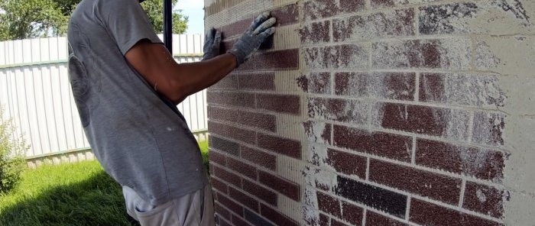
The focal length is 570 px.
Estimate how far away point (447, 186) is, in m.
1.34
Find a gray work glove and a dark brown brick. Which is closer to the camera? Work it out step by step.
Gray work glove: pixel (253, 37), depth: about 183.6 cm
Dark brown brick: pixel (423, 53), depth: about 136.4 cm
Depths: 136.4 < 183.6
Closer: dark brown brick
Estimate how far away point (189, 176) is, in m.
1.72
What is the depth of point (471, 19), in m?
1.27
